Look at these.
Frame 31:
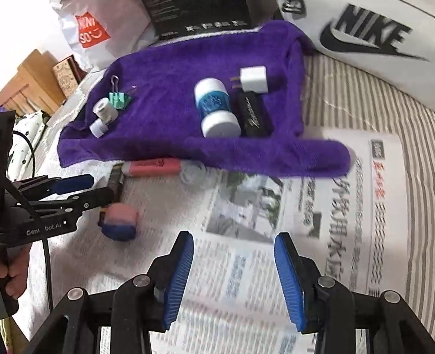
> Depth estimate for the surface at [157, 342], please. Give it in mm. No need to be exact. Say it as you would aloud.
One hundred fifty-two millimetres.
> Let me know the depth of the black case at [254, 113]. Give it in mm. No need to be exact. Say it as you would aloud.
Two hundred twenty-six millimetres.
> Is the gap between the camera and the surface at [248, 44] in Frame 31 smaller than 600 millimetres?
Yep.
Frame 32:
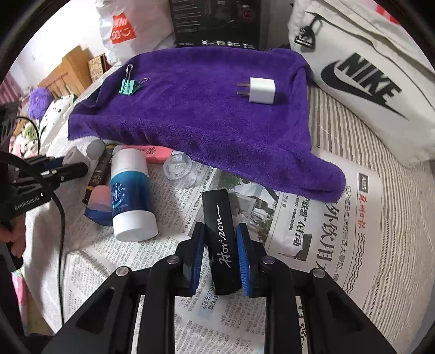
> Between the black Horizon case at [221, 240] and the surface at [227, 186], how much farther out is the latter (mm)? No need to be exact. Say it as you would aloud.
Thirty-three millimetres.
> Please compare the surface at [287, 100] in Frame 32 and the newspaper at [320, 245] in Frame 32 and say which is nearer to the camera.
The newspaper at [320, 245] in Frame 32.
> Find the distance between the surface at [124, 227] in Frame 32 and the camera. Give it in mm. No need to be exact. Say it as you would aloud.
Ninety-eight millimetres.
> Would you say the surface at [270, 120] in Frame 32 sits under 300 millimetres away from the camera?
Yep.
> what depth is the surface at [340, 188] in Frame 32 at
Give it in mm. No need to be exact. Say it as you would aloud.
One hundred sixteen millimetres.
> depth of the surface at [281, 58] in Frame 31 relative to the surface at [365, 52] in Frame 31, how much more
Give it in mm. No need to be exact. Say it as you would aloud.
Sixty-six millimetres.
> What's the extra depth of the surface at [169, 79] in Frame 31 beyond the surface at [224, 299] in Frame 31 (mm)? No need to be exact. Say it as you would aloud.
One hundred sixty-nine millimetres.
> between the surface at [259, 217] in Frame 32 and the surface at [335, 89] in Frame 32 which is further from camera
The surface at [335, 89] in Frame 32.
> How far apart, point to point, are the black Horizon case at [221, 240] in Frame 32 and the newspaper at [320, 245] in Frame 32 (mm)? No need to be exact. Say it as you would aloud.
Eighty-three millimetres.
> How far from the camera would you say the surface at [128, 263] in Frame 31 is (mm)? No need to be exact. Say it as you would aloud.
One hundred ninety-nine millimetres.
